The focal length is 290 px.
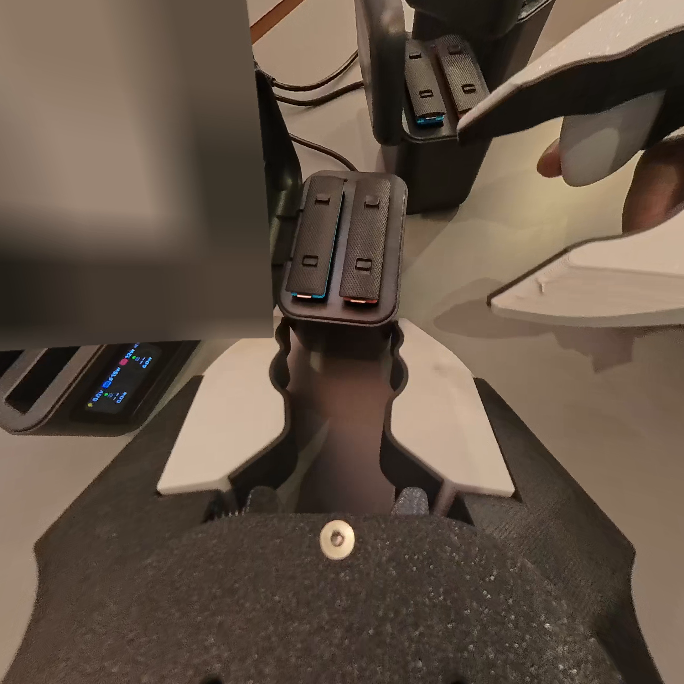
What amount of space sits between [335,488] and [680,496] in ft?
0.488

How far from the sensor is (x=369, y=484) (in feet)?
0.437

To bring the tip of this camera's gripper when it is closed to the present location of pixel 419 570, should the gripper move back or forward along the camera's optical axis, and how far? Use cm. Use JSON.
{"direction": "back", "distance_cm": 9.8}

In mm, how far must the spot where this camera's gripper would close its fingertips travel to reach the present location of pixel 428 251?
76

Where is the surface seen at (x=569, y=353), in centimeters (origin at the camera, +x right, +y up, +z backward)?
(11.6, -0.6, -14.7)

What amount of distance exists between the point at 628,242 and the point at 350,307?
0.251 feet

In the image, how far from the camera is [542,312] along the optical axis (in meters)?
0.077

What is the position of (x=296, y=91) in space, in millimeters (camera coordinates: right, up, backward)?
(-36, 199, -228)

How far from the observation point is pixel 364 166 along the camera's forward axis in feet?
0.649

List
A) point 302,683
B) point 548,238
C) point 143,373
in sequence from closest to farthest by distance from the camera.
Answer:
point 302,683 < point 143,373 < point 548,238

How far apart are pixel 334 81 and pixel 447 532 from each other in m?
0.302

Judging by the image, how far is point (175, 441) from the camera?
0.227 feet

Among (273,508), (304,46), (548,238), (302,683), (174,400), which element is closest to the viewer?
(302,683)

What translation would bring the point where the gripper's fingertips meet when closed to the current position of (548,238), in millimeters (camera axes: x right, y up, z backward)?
(124, 52, -26)

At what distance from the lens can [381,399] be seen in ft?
0.478

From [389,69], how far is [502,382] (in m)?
0.143

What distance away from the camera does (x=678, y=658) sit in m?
0.107

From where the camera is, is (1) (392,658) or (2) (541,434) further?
(2) (541,434)

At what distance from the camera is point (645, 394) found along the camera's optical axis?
138 mm

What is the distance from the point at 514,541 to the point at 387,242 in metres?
0.102

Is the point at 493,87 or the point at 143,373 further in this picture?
the point at 493,87

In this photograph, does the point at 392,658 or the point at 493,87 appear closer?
the point at 392,658

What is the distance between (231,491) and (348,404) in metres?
0.088

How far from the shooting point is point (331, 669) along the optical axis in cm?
3.7

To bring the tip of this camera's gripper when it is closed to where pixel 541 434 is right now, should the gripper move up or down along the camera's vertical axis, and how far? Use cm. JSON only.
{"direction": "down", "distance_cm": 5.3}

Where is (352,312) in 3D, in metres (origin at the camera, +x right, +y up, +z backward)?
(0.004, 0.011, -0.108)

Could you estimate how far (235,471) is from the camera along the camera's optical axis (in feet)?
0.207
